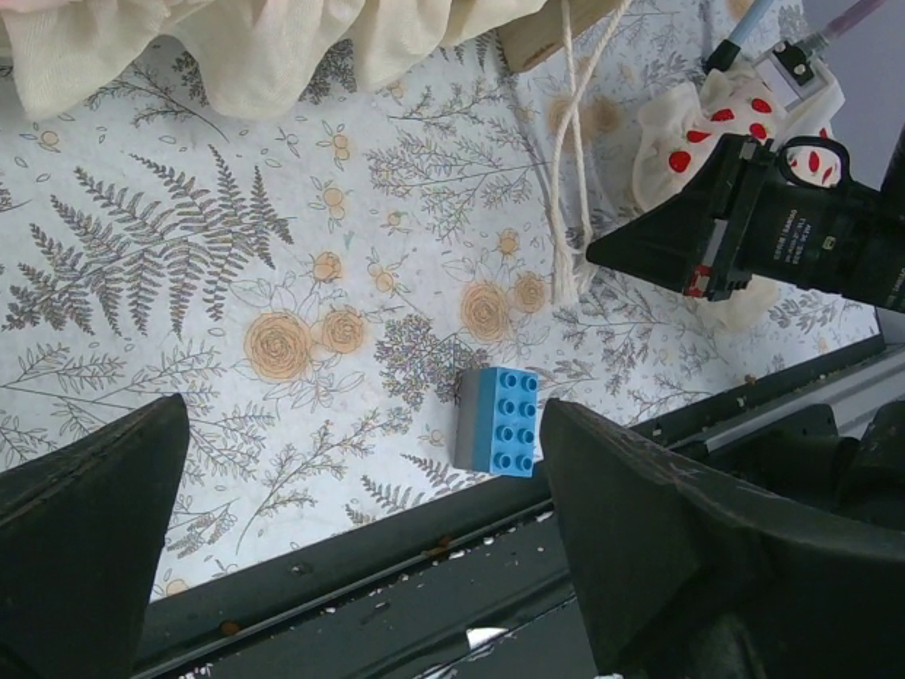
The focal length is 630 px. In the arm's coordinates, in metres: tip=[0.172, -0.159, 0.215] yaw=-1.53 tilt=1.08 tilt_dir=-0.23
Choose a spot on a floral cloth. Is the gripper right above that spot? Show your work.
Floral cloth: at (25, 274)
Where the gripper would land: (197, 419)
Offset right in the image ≈ -0.086 m
Offset up in the image ≈ 0.070 m
Image right, in the arm's axes = (cos(yaw), sin(yaw)) = (cos(-1.53), sin(-1.53)) = (0.041, -0.999)
Image up, in the arm's axes = (-sin(yaw), cos(yaw)) = (0.999, 0.041)
Move = offset right * image right + offset up * image up = -0.086 * (0.041, -0.999) + 0.070 * (0.999, 0.041) = (0.066, 0.089) m
Target = tip + move = (0.172, -0.159) + (0.066, 0.089) = (0.238, -0.070) m
Distance to move = sqrt(0.066^2 + 0.089^2) = 0.111 m
Lined up (within 0.02 m)? 0.111 >= 0.02, so no
